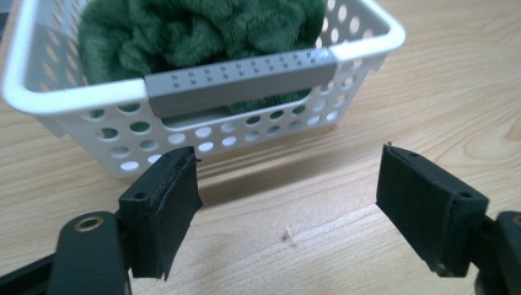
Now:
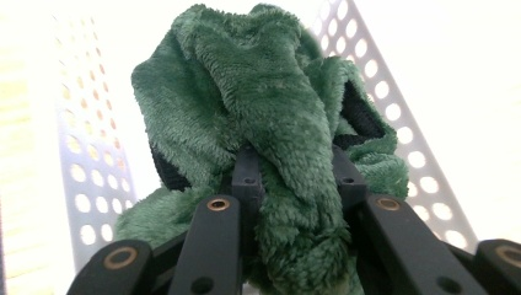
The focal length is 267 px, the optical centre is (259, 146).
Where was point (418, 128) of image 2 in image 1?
out of view
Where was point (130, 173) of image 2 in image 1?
hidden
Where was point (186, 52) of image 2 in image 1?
out of view
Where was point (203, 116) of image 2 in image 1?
out of view
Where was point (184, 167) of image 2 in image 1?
out of view
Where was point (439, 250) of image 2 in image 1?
on the gripper
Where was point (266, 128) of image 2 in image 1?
out of view
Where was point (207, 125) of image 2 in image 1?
out of view
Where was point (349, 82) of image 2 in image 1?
out of view
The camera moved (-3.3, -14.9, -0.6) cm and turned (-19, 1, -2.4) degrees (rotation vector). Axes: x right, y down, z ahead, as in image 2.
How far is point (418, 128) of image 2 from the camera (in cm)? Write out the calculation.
Match in image 1: out of view, so can't triangulate
Estimated depth ≈ 13.2 cm
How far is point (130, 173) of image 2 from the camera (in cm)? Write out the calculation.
Match in image 1: hidden, so can't triangulate
Estimated depth ≈ 17.6 cm
